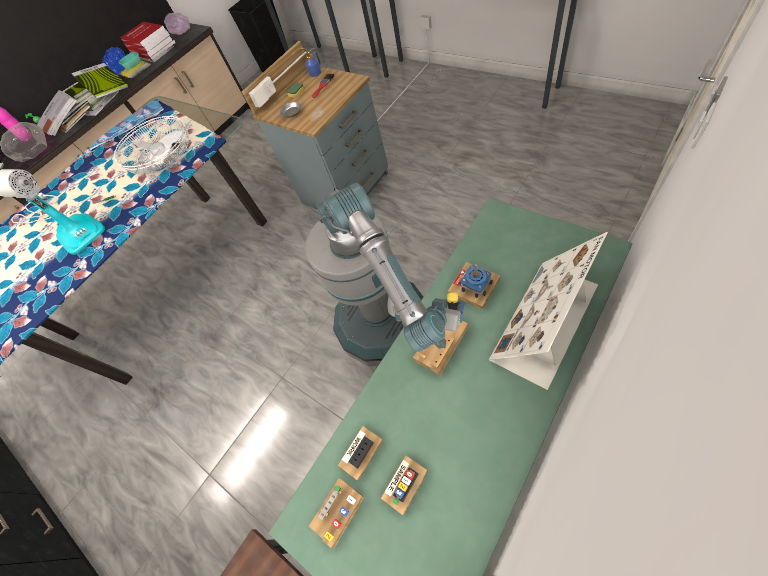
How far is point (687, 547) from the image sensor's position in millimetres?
189

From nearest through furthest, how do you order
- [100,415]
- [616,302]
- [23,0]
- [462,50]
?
[616,302] → [100,415] → [23,0] → [462,50]

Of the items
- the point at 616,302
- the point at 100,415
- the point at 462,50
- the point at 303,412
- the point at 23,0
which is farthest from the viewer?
the point at 462,50

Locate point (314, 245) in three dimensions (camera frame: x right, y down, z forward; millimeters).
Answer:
(-284, -174, 1591)

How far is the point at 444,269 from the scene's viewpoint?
147.5 centimetres

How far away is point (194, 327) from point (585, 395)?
2390 millimetres

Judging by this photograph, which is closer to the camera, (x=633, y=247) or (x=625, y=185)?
(x=633, y=247)

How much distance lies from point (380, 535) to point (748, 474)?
1.100 metres

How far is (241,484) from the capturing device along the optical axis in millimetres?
1980

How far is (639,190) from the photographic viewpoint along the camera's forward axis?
2.412 meters

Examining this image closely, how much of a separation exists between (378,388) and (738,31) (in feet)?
6.586

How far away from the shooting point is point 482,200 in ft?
8.589

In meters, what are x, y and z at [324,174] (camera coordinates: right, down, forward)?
(-0.368, -0.701, 2.402)

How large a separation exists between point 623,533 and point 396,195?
265.9cm

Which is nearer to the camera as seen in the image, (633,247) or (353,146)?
(633,247)

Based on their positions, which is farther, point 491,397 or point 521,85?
point 521,85

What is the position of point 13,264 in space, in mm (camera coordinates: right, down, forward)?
(-1958, -124, 2055)

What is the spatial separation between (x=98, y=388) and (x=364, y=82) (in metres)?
2.499

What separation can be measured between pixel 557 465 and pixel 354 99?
2.151 m

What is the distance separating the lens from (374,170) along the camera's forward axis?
272.6 cm

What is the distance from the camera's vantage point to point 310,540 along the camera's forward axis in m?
1.102

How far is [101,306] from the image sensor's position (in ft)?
9.228

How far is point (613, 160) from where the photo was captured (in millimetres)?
2572
